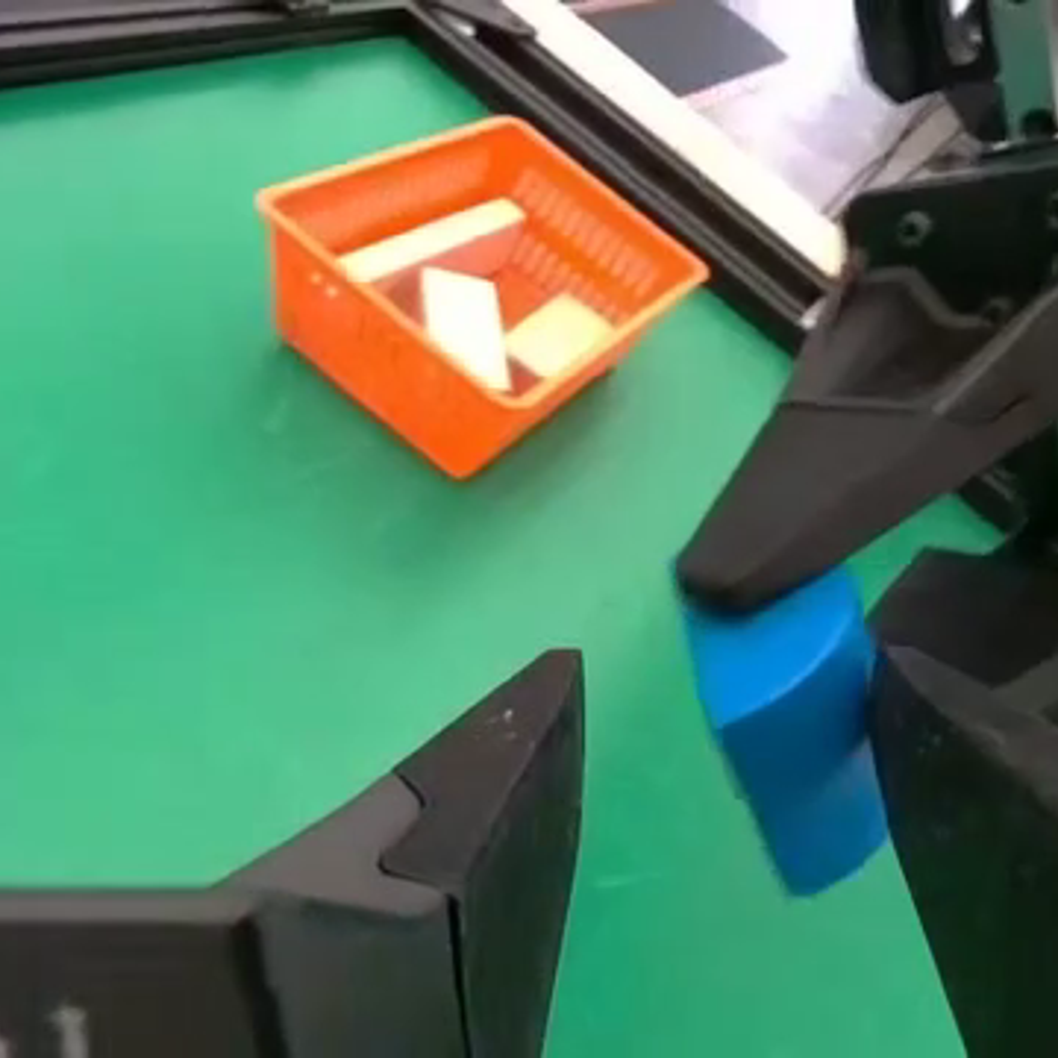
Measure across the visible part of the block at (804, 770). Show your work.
Actual size ≈ 3.5 cm
Opposite edges: (772, 604), (828, 887)
Apparent size = √((828 − 772)² + (887 − 604)²) = 288 px
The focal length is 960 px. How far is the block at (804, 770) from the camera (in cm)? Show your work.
Depth = focal length × actual size ÷ apparent size = 960 × 3.5 ÷ 288 = 11.7 cm
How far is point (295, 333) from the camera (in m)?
0.336
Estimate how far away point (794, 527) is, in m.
0.120
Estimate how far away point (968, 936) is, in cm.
8.2
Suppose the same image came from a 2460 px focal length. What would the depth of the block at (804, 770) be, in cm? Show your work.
Depth = focal length × actual size ÷ apparent size = 2460 × 3.5 ÷ 288 = 29.9 cm
